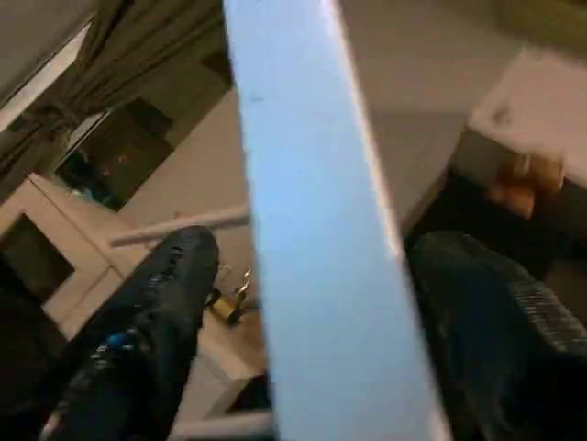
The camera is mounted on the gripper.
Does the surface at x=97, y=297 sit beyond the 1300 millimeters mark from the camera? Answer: No
